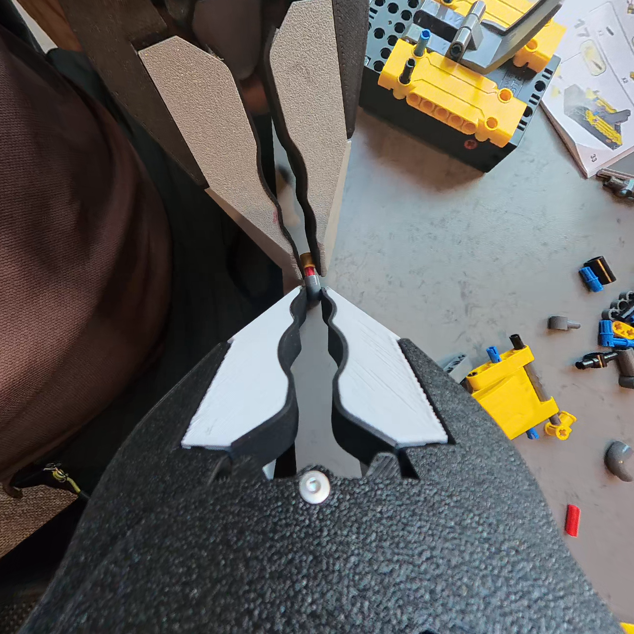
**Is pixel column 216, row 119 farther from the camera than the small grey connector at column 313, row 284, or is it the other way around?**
the small grey connector at column 313, row 284

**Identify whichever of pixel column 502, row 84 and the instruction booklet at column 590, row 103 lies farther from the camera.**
the instruction booklet at column 590, row 103

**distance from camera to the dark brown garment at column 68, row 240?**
153 millimeters

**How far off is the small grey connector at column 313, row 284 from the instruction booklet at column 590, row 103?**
212 millimeters

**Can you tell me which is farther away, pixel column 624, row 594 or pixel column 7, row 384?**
pixel column 624, row 594

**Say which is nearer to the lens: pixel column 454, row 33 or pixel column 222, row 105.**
pixel column 222, row 105

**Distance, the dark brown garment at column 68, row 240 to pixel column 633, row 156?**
348 millimeters

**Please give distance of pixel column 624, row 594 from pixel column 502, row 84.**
297 millimeters

